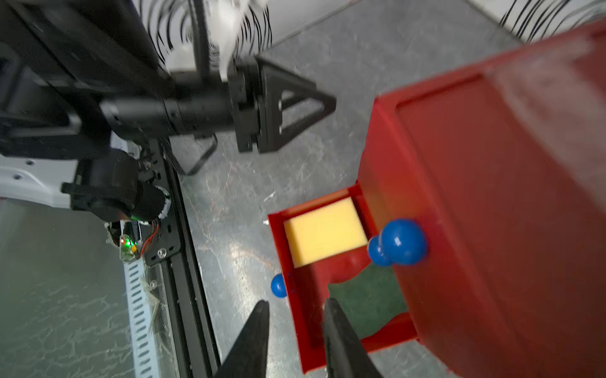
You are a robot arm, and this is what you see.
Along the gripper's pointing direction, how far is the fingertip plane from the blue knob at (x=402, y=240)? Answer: 5.3 centimetres.
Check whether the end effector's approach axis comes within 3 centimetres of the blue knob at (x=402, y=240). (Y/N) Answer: N.
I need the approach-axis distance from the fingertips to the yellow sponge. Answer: 20.5 centimetres.
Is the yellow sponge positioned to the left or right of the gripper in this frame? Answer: Right.
